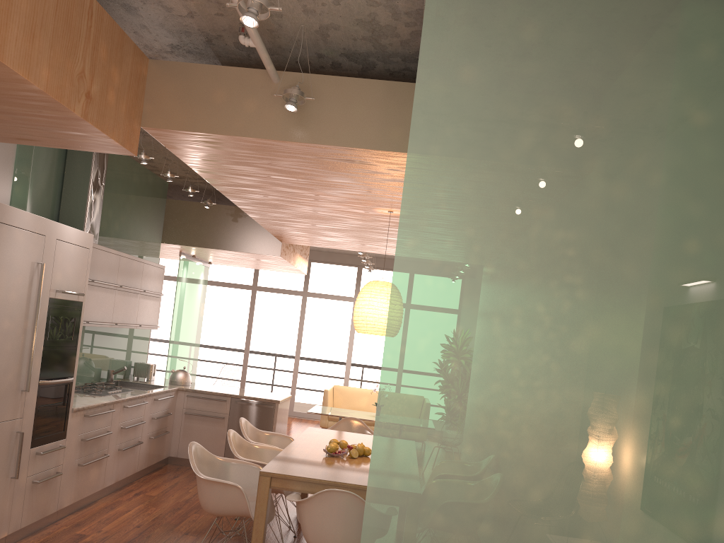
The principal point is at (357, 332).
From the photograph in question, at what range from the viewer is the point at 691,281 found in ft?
7.82

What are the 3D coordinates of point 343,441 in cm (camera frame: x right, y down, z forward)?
(-11, 88, 502)

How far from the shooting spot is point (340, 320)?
1225 cm

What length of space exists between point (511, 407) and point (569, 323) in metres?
0.39

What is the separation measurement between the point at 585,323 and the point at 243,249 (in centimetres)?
607

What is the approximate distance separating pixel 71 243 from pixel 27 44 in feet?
7.46

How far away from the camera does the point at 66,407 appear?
4.84 m

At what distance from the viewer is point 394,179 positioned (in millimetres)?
4141

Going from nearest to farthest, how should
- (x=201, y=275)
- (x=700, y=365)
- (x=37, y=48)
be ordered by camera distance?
(x=700, y=365) < (x=37, y=48) < (x=201, y=275)

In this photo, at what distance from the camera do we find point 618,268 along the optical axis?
240cm

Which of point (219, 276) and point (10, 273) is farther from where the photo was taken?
point (219, 276)

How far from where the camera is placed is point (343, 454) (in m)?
4.66

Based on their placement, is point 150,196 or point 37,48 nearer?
point 37,48

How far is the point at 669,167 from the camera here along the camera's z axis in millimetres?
2395

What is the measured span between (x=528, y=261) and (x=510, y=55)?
32.1 inches

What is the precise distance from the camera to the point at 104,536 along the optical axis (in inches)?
186

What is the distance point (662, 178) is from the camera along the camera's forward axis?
7.86ft

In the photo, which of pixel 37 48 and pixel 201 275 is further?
pixel 201 275

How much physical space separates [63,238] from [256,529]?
2.50 meters

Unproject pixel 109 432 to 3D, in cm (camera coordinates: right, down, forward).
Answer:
(-219, 89, 553)

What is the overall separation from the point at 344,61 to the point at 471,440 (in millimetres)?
2562

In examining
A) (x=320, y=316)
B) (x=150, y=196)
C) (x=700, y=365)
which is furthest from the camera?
(x=320, y=316)

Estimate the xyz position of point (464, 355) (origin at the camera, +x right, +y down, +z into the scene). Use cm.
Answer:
(42, 9, 244)
